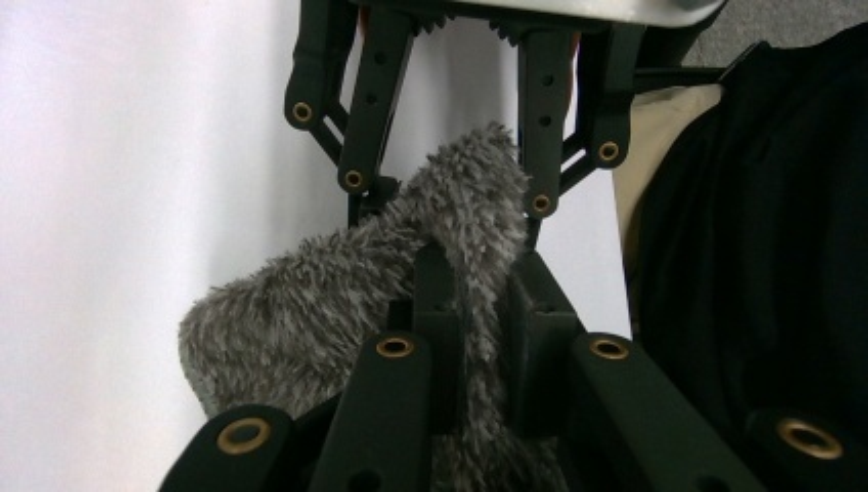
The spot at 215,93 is 0 centimetres above the work surface.
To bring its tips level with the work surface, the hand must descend 7 centimetres.
